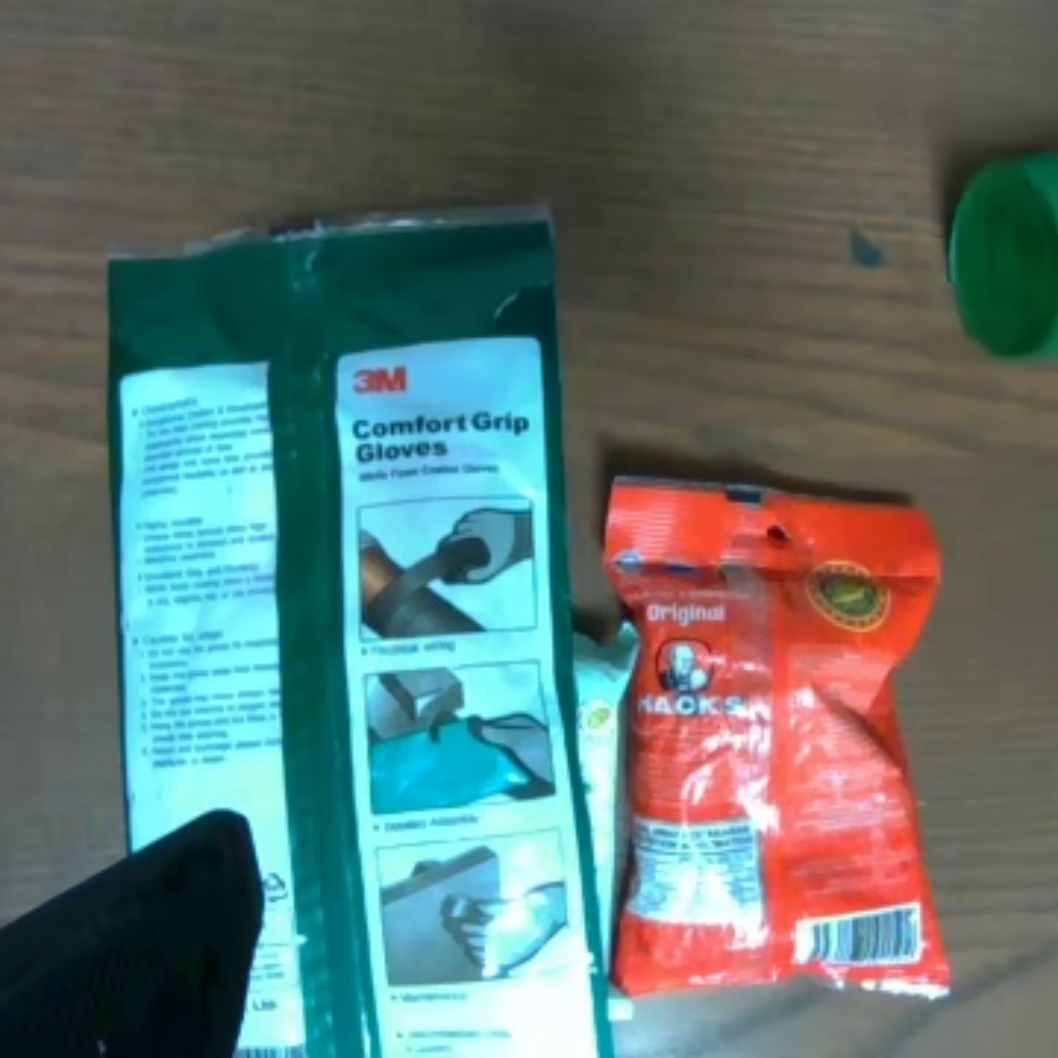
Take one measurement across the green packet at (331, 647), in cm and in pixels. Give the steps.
Real size: about 13.1 cm
Endpoints: (122, 663), (568, 630)
Apparent size = sqrt((568 - 122)^2 + (663 - 630)^2) = 447 px
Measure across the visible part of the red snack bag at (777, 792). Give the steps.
Real size: about 15.3 cm
Endpoints: (771, 491), (781, 976)
Apparent size = sqrt((781 - 771)^2 + (976 - 491)^2) = 485 px
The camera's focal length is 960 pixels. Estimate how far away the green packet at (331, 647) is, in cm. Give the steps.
Distance from the camera = focal length * real size / apparent size = 960 * 13.1 / 447 = 28.1 cm
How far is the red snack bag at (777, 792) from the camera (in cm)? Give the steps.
Distance from the camera = focal length * real size / apparent size = 960 * 15.3 / 485 = 30.3 cm
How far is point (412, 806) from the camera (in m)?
0.264
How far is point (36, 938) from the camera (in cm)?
6.8
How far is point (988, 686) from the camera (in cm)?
34.7
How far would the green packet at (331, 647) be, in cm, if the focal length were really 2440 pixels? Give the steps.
Distance from the camera = focal length * real size / apparent size = 2440 * 13.1 / 447 = 71.5 cm
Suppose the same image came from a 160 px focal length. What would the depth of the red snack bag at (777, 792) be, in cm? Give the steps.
Distance from the camera = focal length * real size / apparent size = 160 * 15.3 / 485 = 5.0 cm
